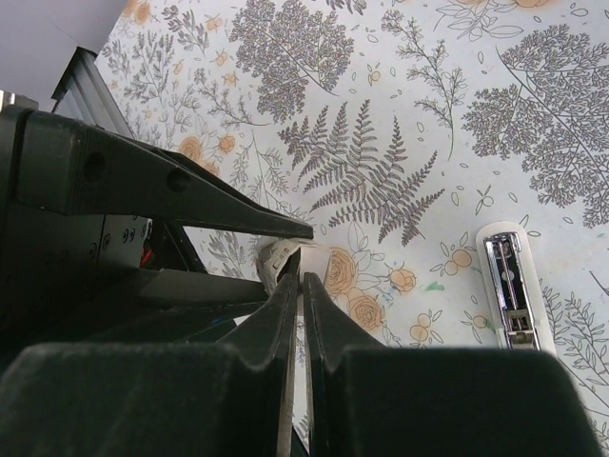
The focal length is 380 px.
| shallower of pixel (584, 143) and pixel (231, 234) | pixel (584, 143) |
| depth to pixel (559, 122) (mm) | 229 |
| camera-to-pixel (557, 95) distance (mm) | 230 |
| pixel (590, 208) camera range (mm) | 218 |
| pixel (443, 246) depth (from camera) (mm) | 260 |
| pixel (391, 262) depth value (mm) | 280 |
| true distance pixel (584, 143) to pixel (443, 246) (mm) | 102 |
